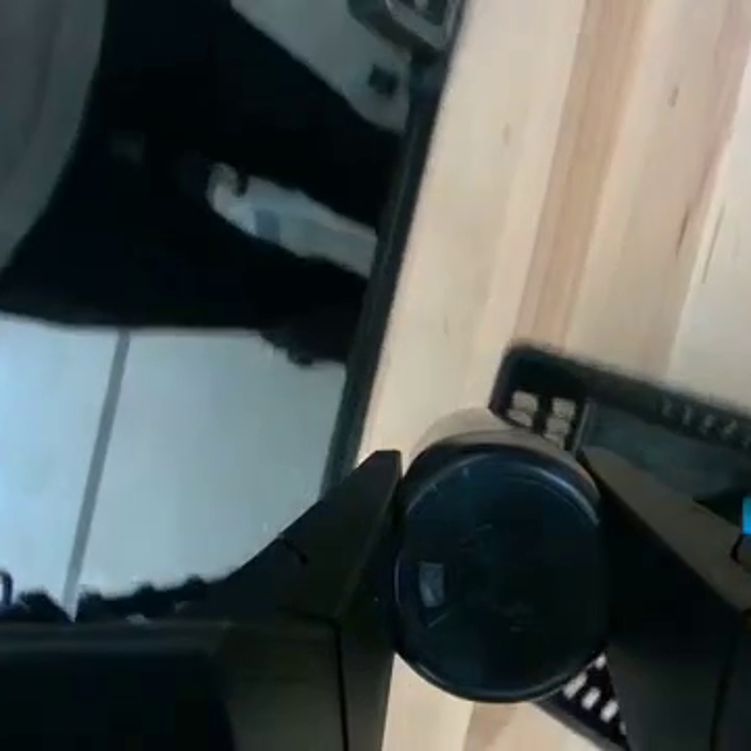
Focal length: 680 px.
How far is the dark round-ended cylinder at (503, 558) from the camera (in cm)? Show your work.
Actual size: about 2.5 cm
Endpoints: (395, 558), (606, 558)
Size in pixels = 606 - 395 = 211 px
Distance = focal length * actual size / size in pixels = 680 * 2.5 / 211 = 8.1 cm
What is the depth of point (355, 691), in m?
0.068
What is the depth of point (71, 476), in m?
1.704
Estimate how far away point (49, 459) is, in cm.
178.1
